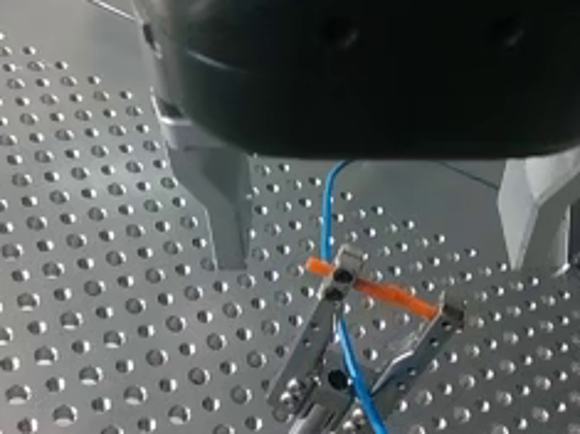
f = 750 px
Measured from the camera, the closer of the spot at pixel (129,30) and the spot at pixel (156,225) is the spot at pixel (156,225).
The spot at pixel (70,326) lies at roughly 33.7 cm from the camera.
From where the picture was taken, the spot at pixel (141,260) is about 36.2 cm away.
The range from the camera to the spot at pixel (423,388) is 35.9 cm.
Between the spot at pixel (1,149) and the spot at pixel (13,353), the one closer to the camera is the spot at pixel (13,353).
